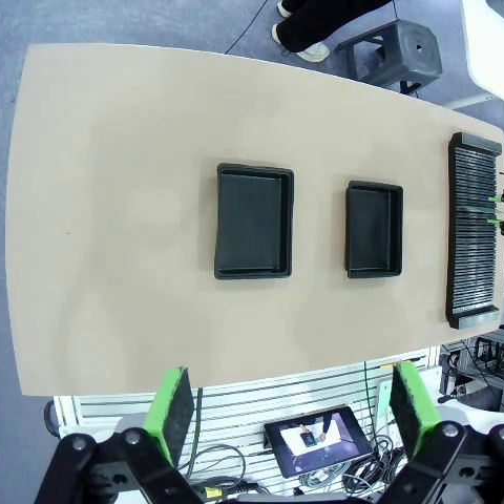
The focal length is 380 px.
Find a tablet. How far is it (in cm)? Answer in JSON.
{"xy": [313, 441], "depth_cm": 83.8}
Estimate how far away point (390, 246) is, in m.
0.789
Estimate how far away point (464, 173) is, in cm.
85.6
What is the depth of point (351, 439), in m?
0.865
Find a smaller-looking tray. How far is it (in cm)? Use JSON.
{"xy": [373, 254], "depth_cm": 77.3}
